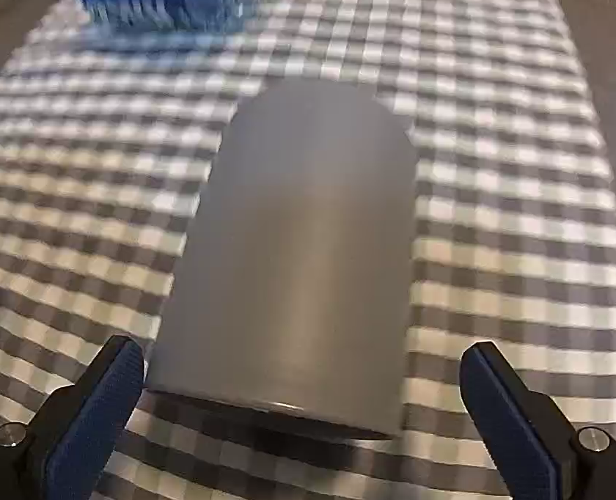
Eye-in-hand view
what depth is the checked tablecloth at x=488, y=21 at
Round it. 24 cm.
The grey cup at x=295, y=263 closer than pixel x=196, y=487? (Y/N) Y.
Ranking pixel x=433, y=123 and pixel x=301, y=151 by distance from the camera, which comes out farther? Pixel x=433, y=123.
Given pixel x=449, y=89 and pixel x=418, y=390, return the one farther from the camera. Pixel x=449, y=89.
